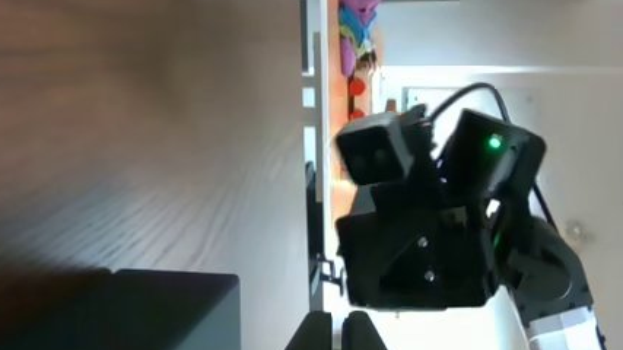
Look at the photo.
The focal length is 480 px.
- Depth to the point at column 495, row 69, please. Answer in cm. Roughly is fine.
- about 289 centimetres
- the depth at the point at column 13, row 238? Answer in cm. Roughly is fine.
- about 23 centimetres
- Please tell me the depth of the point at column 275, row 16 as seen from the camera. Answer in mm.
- about 692 millimetres
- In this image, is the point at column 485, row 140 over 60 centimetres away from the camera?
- no
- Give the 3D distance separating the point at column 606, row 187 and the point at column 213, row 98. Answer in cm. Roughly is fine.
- about 327 centimetres
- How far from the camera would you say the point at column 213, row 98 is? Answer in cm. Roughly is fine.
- about 47 centimetres
